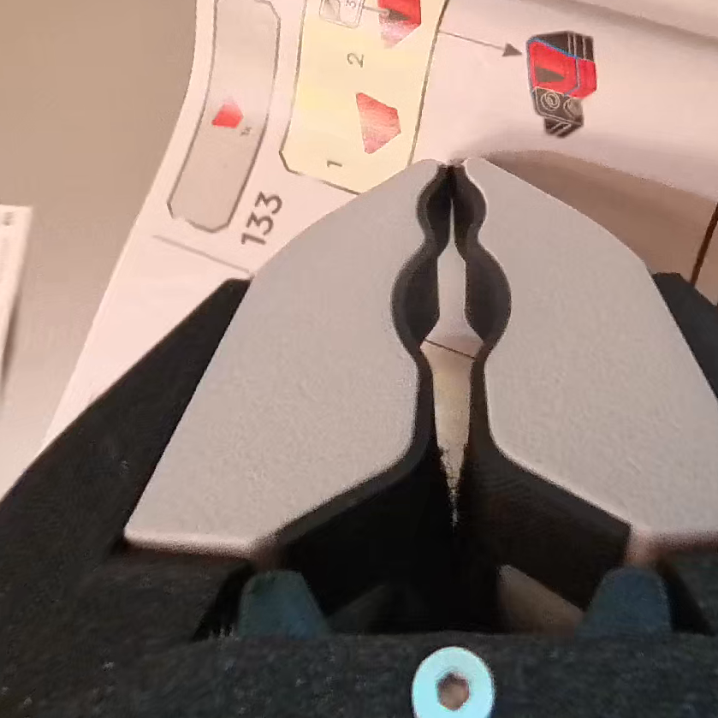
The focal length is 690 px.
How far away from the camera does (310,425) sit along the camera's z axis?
3.13 inches

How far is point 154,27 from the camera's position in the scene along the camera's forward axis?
166 mm

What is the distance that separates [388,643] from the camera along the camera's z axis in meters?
0.06

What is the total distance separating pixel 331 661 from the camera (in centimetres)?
5.8

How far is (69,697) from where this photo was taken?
6.4cm

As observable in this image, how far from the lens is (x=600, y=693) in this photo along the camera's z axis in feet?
0.18

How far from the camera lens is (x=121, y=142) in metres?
0.17

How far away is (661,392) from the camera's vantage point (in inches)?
3.01

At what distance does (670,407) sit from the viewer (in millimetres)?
75
